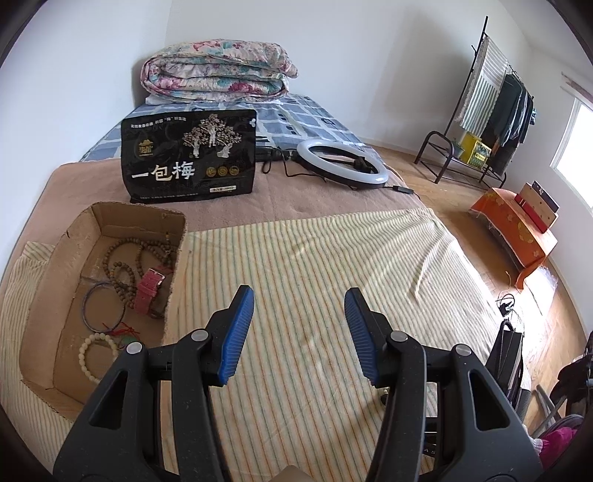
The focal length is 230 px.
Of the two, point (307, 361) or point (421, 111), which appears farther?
point (421, 111)

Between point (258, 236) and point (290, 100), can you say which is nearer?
point (258, 236)

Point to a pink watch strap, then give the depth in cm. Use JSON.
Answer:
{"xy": [148, 293], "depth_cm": 17.8}

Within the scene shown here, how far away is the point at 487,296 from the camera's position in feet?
1.175

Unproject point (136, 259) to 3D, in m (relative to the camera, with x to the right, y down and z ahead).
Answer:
(-0.212, 0.034, 0.246)

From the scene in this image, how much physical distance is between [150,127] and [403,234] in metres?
0.495

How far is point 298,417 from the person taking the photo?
17.4 centimetres

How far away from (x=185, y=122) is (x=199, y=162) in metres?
0.074

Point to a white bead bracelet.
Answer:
(95, 356)

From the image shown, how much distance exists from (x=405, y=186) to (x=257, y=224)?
0.477 m

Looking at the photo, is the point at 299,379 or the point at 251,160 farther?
the point at 251,160

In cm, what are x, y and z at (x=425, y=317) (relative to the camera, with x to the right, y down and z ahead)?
(19.4, 12.7, 29.3)

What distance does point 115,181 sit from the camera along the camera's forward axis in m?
0.354

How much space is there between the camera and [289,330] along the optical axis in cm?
24.6

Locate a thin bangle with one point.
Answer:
(98,308)

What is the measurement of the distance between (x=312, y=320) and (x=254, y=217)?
0.194 meters

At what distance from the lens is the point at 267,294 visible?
0.274 metres

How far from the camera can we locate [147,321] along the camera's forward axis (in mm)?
201

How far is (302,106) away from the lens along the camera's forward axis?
111.8 cm

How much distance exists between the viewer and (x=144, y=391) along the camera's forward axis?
0.045 meters
